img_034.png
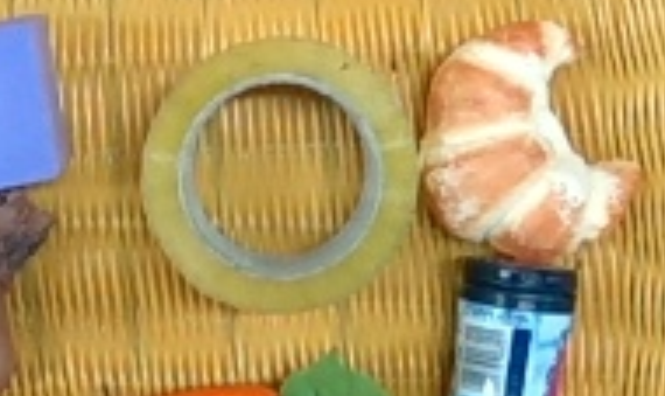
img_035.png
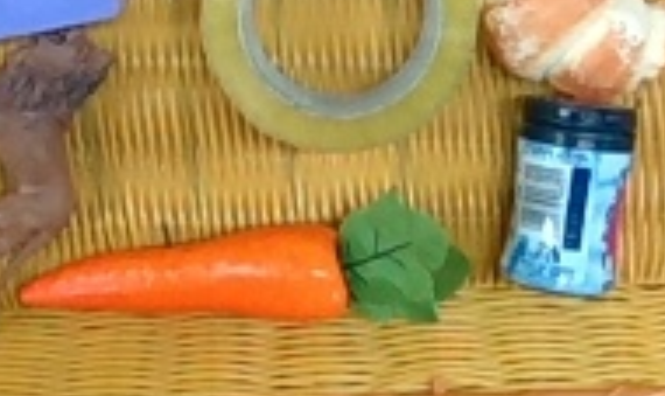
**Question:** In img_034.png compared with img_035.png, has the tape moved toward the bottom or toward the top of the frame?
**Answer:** Toward the bottom.

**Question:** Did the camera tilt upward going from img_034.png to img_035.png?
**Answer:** No.

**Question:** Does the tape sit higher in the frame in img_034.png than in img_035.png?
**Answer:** No.

